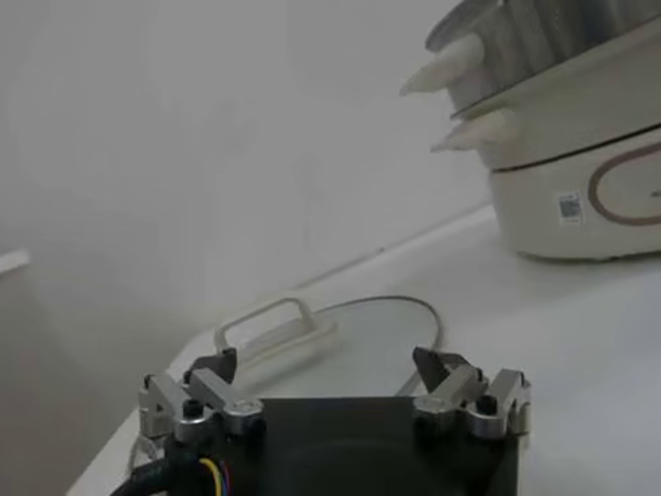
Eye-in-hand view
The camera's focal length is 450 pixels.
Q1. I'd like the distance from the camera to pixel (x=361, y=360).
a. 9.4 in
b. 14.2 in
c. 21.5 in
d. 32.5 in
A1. b.

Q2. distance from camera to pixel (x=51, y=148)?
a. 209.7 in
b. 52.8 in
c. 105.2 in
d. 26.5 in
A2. d.

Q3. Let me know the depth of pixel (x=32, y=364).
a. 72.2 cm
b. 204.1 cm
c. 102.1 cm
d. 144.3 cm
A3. a.

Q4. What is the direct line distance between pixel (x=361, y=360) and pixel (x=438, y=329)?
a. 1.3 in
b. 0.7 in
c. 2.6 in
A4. c.

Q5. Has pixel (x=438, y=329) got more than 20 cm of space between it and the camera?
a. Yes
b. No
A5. a.

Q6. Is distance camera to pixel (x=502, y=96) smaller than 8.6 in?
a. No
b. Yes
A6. a.

